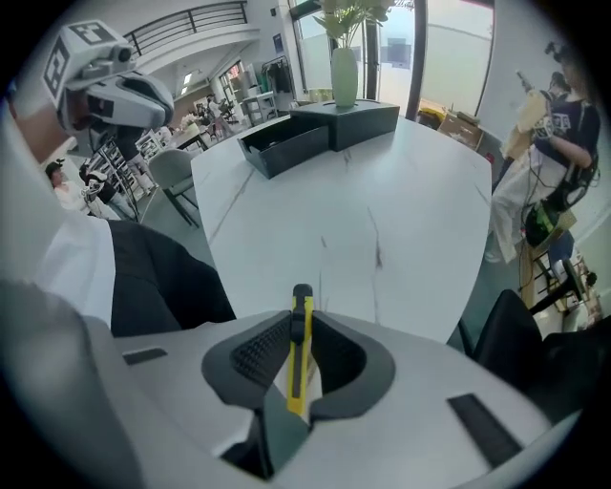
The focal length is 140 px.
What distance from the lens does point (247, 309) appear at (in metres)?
0.122

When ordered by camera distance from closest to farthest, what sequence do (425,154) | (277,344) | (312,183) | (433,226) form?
(277,344)
(433,226)
(312,183)
(425,154)

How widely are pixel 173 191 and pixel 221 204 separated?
1347mm

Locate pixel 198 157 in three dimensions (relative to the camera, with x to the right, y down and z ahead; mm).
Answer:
(-368, -291, 393)

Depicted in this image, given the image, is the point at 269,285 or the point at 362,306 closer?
the point at 362,306

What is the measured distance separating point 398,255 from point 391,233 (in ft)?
0.089

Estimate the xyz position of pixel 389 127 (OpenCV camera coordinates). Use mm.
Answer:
(221, -292, 282)

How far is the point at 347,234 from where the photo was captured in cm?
15.2

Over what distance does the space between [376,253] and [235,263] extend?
151 mm

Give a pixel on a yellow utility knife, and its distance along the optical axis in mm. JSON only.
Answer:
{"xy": [298, 358], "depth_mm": 94}

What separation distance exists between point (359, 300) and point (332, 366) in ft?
0.195

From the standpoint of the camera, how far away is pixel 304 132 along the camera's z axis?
0.917ft

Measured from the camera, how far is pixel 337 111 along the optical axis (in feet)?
0.705

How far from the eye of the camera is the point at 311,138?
0.216m

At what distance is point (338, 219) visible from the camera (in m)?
0.165

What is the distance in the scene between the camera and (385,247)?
138 millimetres

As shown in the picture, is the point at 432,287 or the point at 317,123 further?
the point at 317,123

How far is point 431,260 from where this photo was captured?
122mm
